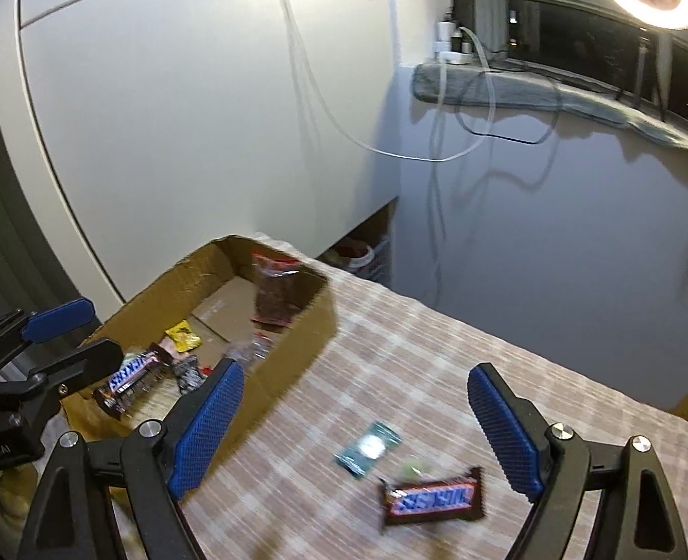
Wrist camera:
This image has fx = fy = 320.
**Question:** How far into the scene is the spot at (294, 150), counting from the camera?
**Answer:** Approximately 460 millimetres.

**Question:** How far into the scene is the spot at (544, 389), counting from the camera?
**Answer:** Approximately 226 millimetres.

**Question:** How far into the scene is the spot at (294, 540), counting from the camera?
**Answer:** Approximately 164 millimetres.

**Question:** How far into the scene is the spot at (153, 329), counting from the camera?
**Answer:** Approximately 299 millimetres.

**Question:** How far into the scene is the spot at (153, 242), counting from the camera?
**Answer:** Approximately 339 millimetres.

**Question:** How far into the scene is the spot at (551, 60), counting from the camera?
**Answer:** Approximately 803 millimetres.

